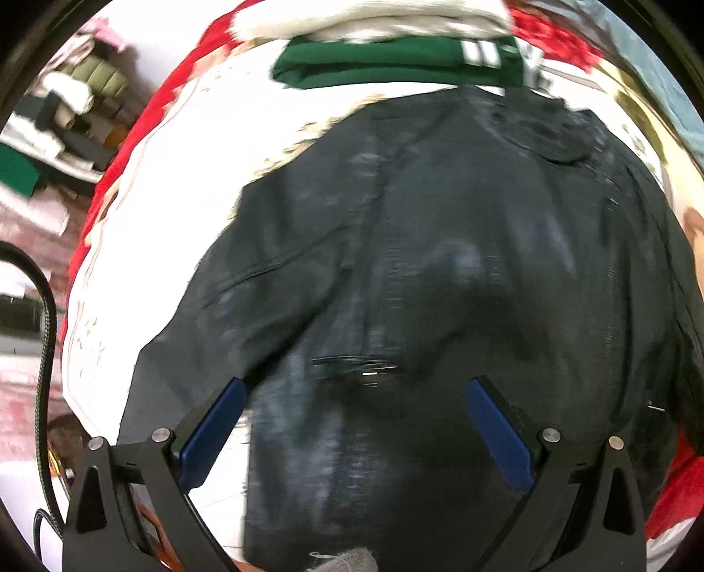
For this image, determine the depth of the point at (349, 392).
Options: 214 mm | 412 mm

214 mm

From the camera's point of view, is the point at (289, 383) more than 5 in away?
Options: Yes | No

Yes

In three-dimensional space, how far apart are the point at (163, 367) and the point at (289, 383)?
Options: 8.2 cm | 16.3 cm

16.3 cm

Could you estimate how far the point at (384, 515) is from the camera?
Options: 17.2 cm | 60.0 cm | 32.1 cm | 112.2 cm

17.2 cm

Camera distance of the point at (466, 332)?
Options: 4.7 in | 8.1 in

8.1 in

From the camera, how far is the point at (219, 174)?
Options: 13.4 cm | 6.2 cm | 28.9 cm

28.9 cm

